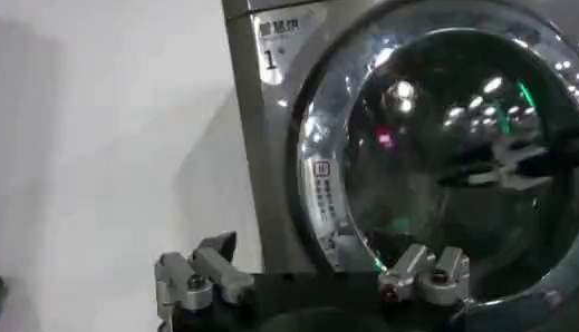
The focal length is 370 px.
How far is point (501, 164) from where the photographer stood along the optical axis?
44.3 centimetres

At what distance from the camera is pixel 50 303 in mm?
1357

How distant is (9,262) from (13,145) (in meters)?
0.430

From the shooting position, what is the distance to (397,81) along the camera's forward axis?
607 mm

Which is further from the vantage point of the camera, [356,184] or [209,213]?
[209,213]

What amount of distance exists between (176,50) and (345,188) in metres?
1.153

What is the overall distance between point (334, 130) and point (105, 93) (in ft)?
3.877

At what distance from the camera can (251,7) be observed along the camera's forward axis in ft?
1.953

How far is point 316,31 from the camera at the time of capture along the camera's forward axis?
1.952 ft

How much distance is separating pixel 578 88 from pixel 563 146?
0.278 m

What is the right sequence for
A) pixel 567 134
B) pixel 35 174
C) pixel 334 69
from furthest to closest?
1. pixel 35 174
2. pixel 334 69
3. pixel 567 134

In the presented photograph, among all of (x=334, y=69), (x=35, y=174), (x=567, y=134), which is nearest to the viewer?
(x=567, y=134)

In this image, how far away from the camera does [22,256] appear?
4.450ft

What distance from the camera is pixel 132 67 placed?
144.2 centimetres

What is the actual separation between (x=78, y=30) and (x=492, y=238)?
1567mm

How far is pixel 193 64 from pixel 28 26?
64.2cm

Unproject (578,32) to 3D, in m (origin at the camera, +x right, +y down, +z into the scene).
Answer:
(0.512, -0.236, 0.637)

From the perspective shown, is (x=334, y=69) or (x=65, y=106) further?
(x=65, y=106)

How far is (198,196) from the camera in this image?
1435 mm

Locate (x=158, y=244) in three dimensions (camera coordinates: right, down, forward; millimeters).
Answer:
(-496, 298, 1410)

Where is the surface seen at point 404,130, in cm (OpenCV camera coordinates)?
(19.6, -6.0, 62.6)

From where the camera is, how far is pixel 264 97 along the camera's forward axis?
59.7cm

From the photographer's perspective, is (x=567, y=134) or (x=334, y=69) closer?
(x=567, y=134)
